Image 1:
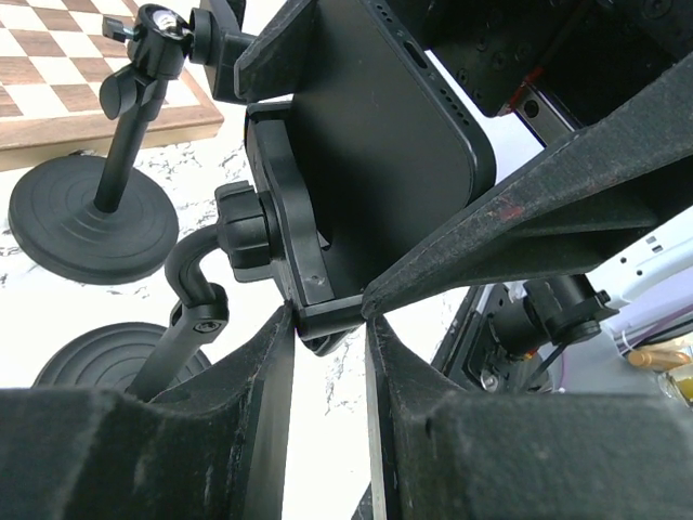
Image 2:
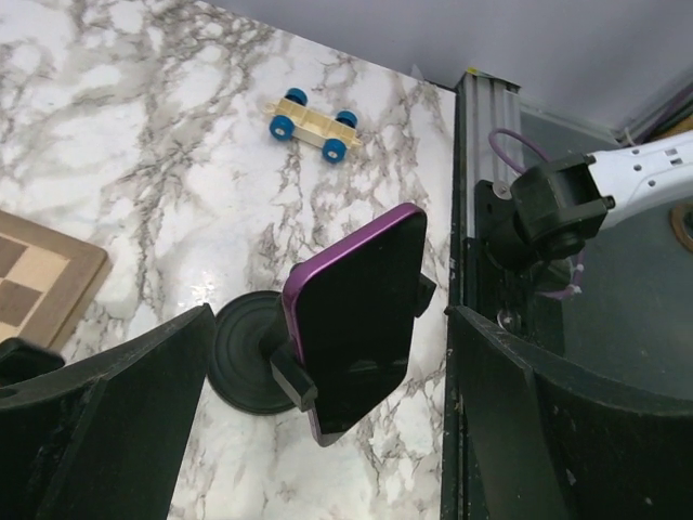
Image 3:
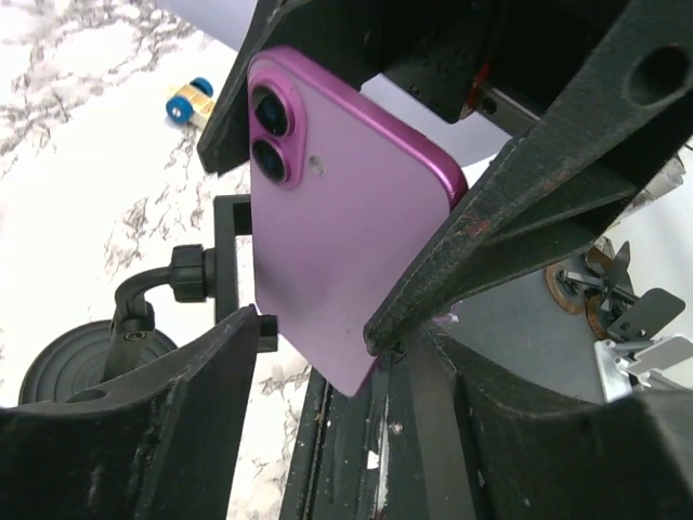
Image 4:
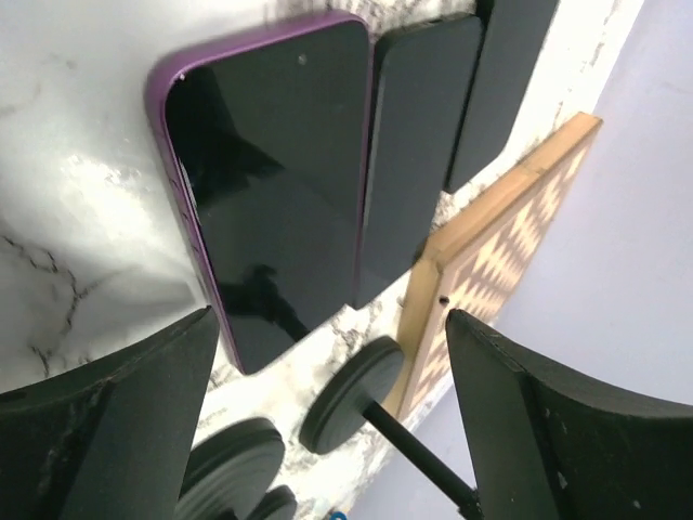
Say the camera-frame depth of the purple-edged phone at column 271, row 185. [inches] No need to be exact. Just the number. 6
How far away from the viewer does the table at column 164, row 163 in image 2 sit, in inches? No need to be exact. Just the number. 17
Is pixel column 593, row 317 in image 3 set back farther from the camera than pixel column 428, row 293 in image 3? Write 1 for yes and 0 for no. 1
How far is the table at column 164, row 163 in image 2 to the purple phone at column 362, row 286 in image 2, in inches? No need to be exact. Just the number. 14
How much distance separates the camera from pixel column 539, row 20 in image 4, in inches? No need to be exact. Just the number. 9
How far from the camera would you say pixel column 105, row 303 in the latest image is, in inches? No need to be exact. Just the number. 5
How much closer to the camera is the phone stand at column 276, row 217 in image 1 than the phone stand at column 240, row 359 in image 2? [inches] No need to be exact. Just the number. 10
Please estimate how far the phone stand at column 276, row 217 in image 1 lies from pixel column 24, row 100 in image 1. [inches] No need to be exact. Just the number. 12
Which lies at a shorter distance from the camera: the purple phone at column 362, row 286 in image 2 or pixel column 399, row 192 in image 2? purple phone at column 362, row 286 in image 2
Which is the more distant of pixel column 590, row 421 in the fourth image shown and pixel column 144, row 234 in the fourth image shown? pixel column 144, row 234 in the fourth image shown
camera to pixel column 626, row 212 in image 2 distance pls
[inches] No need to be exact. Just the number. 15
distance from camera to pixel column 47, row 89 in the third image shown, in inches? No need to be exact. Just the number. 16
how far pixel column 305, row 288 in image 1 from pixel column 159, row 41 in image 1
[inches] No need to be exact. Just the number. 7
